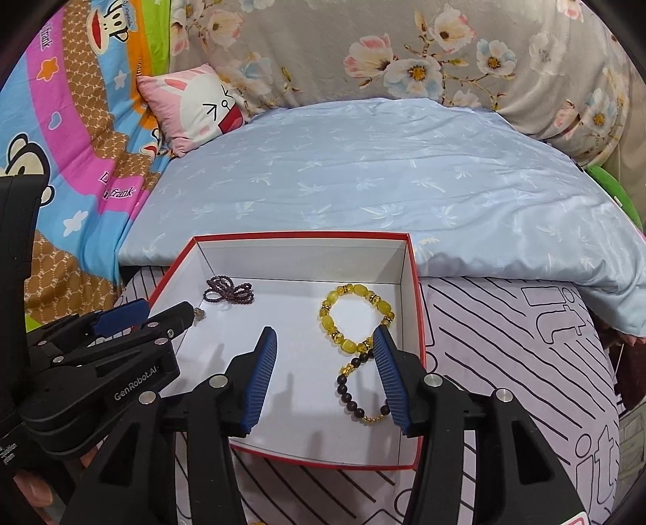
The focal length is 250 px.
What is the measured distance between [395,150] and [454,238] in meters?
0.29

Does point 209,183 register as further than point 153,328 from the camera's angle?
Yes

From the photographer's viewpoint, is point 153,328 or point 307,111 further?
point 307,111

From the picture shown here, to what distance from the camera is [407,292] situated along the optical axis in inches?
8.25

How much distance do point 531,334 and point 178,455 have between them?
13.87 inches

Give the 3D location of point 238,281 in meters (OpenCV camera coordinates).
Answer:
(-0.100, 0.012, 0.282)

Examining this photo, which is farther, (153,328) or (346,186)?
(346,186)

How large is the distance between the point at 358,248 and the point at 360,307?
0.186ft

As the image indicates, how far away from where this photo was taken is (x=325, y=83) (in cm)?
74.1

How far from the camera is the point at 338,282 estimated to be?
0.27 meters

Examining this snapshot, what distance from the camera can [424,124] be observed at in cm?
58.7

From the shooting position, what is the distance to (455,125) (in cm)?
57.5

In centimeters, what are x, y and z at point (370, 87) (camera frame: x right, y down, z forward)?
(17.3, -68.4, 73.4)

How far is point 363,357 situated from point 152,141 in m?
0.76

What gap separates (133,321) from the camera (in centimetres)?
14.9

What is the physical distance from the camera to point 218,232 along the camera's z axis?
30.2 centimetres

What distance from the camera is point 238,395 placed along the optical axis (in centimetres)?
7.3

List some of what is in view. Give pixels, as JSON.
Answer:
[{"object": "dark bead bracelet", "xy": [353, 388]}, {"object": "glossy yellow bead bracelet", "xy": [355, 319]}]
